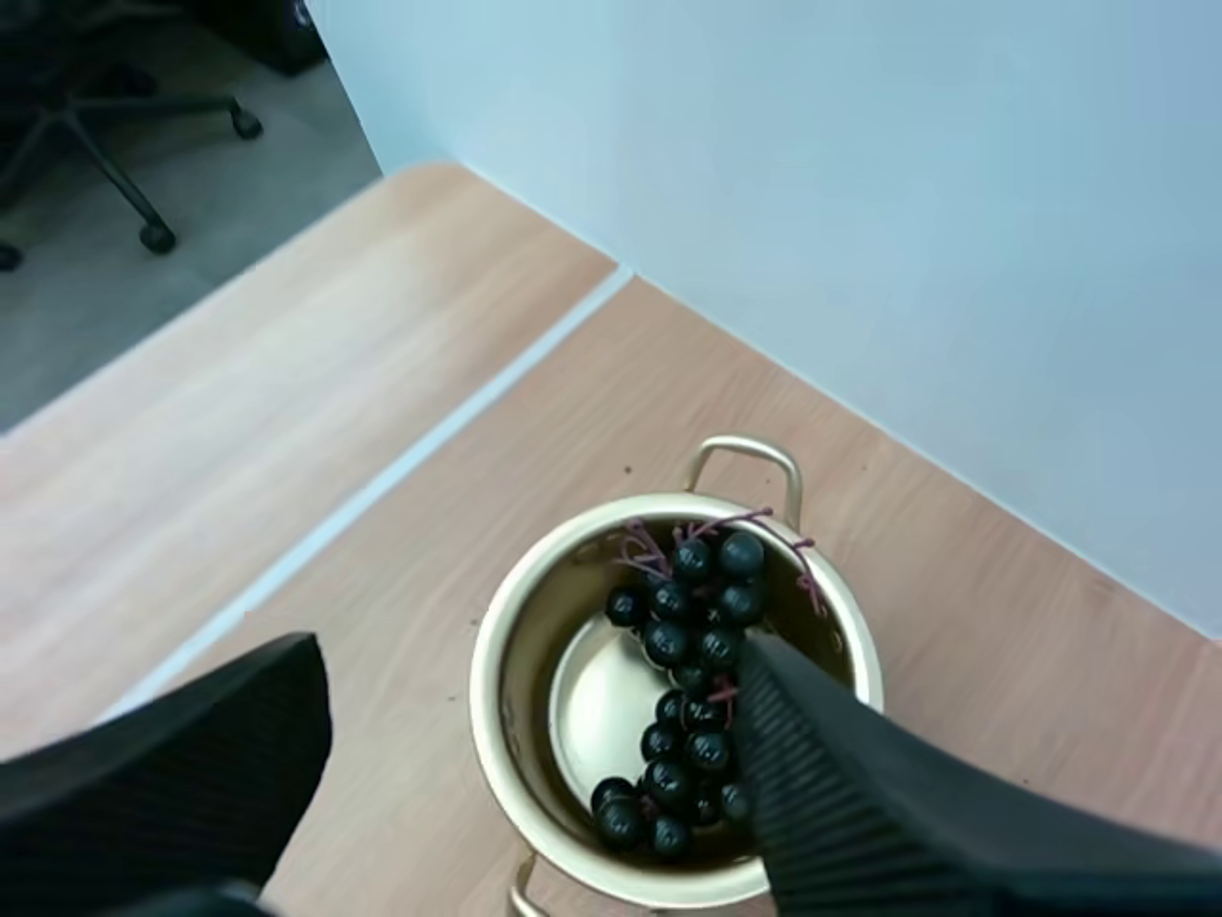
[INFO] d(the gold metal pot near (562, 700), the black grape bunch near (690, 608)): 8.6 centimetres.
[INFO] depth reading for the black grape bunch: 32.5 centimetres.
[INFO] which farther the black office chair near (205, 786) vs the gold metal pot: The gold metal pot.
